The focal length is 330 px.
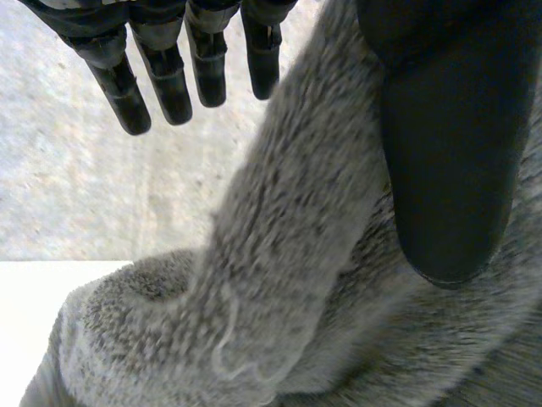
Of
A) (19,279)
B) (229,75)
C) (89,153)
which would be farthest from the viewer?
(229,75)

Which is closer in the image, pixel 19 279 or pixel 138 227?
pixel 19 279

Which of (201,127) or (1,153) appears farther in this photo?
(201,127)

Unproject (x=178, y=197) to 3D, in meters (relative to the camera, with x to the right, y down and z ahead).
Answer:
(-0.174, -0.017, 0.620)

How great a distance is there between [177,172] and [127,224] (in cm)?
12.7

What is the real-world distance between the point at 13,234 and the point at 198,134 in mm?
339

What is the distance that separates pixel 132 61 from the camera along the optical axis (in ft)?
1.845

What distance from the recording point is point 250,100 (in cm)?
65.8

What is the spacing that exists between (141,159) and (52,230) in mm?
183

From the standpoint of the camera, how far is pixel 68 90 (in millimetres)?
529

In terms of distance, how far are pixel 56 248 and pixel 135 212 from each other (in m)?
0.134

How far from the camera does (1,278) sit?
0.466 metres

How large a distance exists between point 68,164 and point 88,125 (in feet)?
0.236

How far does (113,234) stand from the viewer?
579mm

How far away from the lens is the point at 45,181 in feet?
1.734

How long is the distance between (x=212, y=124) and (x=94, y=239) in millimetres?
293

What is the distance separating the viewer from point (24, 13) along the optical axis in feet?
1.625

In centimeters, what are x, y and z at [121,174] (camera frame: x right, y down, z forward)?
(-26.1, -5.6, 57.5)

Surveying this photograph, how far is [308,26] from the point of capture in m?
0.696

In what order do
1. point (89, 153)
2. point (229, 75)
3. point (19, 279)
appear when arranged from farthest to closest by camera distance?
point (229, 75)
point (89, 153)
point (19, 279)

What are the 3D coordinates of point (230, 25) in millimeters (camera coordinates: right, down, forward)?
(-78, -342, 626)

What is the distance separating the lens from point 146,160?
0.590 meters

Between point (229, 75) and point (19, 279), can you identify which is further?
point (229, 75)
